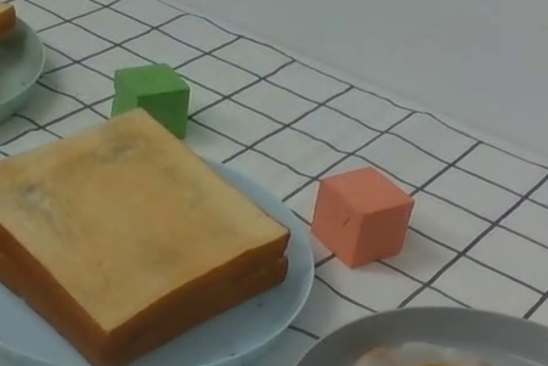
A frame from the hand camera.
Ignore everything else; how wide is the pink cube? 1.9 inches
